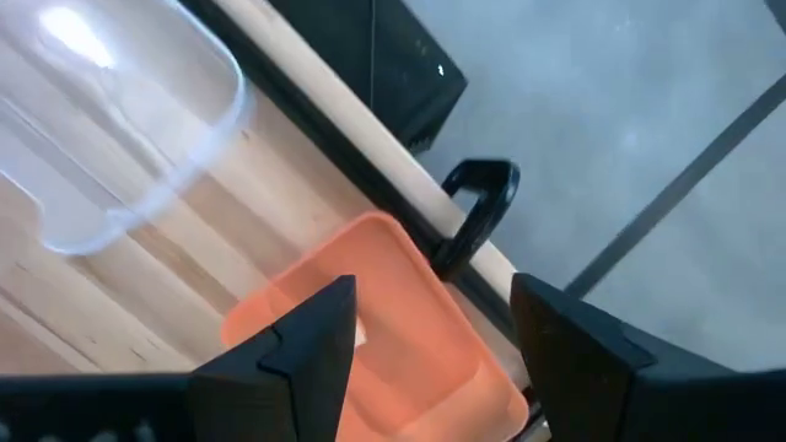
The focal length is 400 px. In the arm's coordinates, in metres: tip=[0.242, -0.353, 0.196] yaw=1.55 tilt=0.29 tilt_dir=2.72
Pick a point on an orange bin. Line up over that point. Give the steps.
Orange bin: pixel (367, 306)
Where the gripper would land: (383, 223)
Error right in the picture ≈ -0.012 m
Error up in the picture ≈ -0.067 m
Picture right, in the arm's axes = (cos(yaw), sin(yaw)) = (cos(1.55), sin(1.55)) = (0.021, 1.000)
Picture up, in the arm's axes = (-sin(yaw), cos(yaw)) = (-1.000, 0.021)
Move = error right × picture right + error up × picture up = -0.012 × (0.021, 1.000) + (-0.067) × (-1.000, 0.021) = (0.067, -0.013) m
New position = tip + move = (0.242, -0.353) + (0.067, -0.013) = (0.309, -0.366) m
Length of the move = √(0.067² + (-0.013)²) = 0.068 m
Already lined up (within 0.02 m)? 0.068 ≥ 0.02, so no
